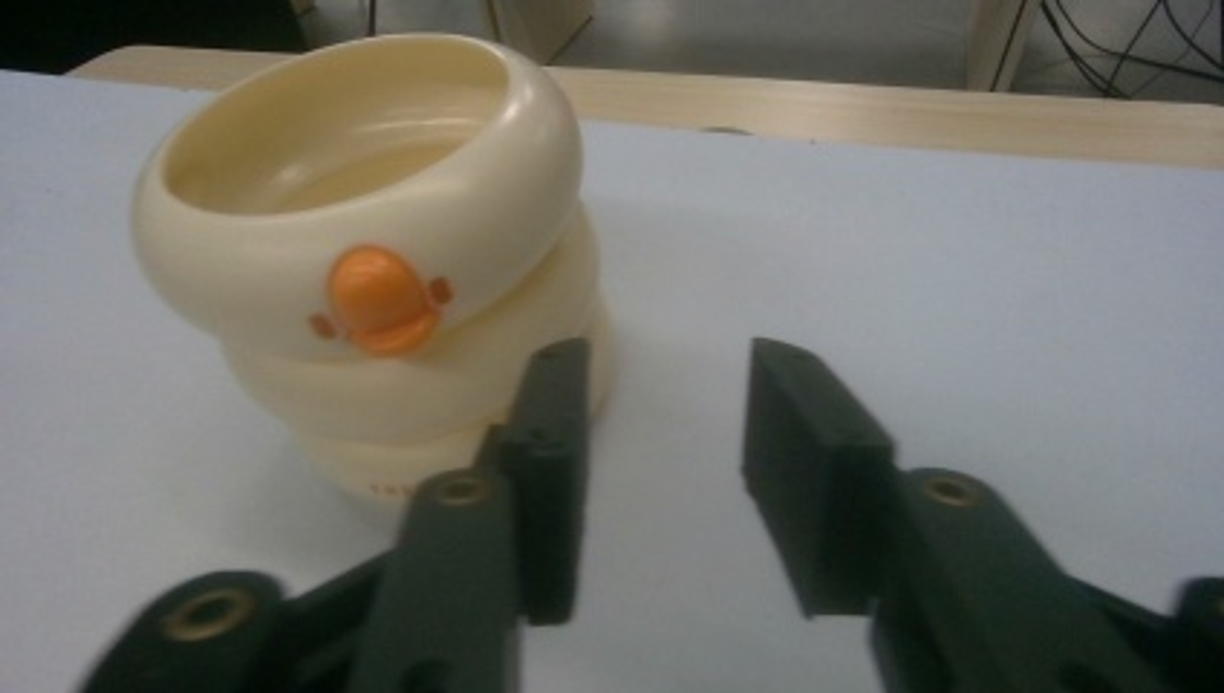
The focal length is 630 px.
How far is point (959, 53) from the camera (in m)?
1.692
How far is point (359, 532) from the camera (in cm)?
18.5
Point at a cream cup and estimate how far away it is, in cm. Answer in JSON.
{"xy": [379, 255], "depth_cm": 11.5}
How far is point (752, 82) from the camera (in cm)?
37.9
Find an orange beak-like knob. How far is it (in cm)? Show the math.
Location: (376, 298)
Edge pixels: (354, 249), (406, 352)
Size in the image = sqrt((406 - 354)^2 + (352 - 249)^2) = 115 px
Actual size ≈ 2.2 cm
Depth = focal length * actual size / size in the image = 630 * 2.2 / 115 = 12.1 cm
